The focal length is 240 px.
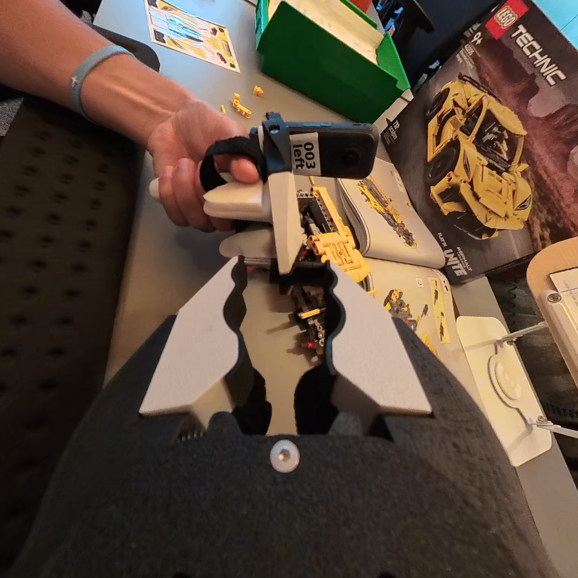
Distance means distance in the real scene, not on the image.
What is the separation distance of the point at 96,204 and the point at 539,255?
53.3 cm

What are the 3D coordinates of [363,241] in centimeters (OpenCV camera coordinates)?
(11.1, -7.0, 35.9)

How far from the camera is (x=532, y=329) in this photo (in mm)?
379

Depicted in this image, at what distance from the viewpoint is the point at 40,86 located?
0.212 m

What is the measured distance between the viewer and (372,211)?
413 mm

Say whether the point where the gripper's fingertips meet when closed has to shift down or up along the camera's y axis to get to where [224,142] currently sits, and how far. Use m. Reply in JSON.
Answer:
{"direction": "up", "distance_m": 0.080}

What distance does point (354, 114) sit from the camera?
1.732ft

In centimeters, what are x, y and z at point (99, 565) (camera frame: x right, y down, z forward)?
(-2.9, 4.2, 3.7)

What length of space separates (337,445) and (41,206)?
0.896 ft

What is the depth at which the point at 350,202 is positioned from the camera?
1.284 ft

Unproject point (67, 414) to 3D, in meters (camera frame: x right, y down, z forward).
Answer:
(-0.146, 0.082, 0.160)

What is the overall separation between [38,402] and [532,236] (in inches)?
23.11

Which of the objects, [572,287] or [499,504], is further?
[572,287]

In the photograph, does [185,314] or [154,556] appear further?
[185,314]

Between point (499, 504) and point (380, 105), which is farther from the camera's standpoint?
point (380, 105)

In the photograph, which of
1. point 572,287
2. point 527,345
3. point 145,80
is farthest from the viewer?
point 527,345

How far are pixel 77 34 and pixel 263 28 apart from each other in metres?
0.323

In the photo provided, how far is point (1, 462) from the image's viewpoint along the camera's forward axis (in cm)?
14.0

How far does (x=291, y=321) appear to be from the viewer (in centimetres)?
28.3

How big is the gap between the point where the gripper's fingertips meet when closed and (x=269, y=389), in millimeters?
148

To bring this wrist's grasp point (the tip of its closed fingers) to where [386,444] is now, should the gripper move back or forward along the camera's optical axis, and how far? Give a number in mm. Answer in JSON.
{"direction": "back", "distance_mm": 101}

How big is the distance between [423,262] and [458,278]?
9.2 cm

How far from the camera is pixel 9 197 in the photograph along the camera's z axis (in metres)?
0.188

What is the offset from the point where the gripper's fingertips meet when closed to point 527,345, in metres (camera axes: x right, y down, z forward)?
(1.824, 0.447, 1.703)

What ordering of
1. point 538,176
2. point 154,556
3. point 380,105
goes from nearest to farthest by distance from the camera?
point 154,556, point 538,176, point 380,105

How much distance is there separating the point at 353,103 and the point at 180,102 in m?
0.429

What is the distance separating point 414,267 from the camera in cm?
41.6
